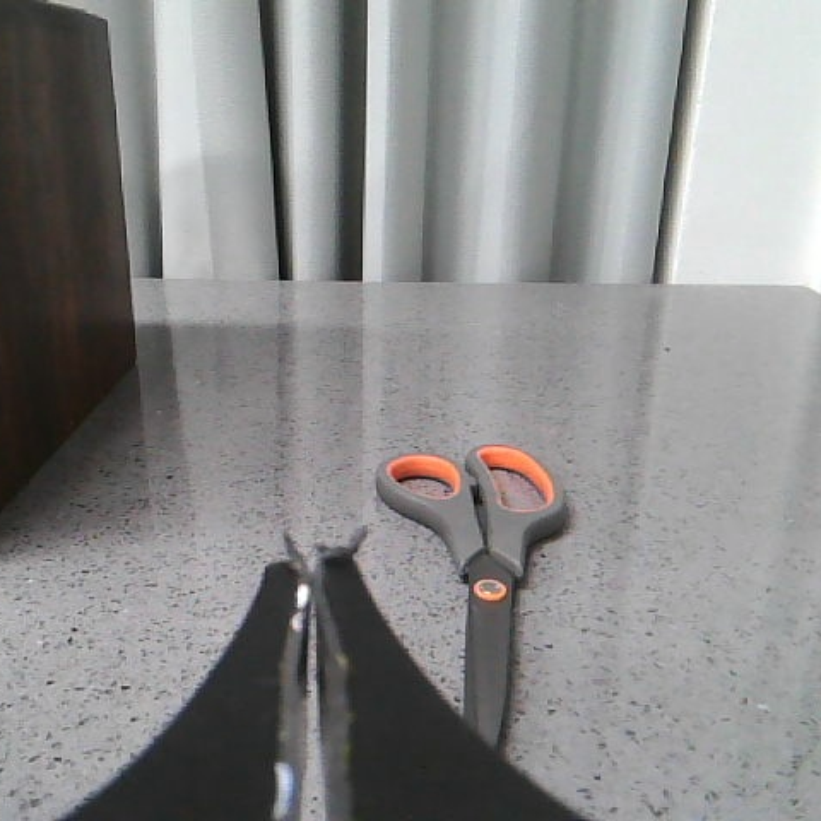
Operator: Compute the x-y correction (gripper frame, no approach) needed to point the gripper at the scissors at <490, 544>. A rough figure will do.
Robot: 69mm right; 91mm down.
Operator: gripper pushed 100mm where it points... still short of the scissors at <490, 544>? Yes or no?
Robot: Yes.
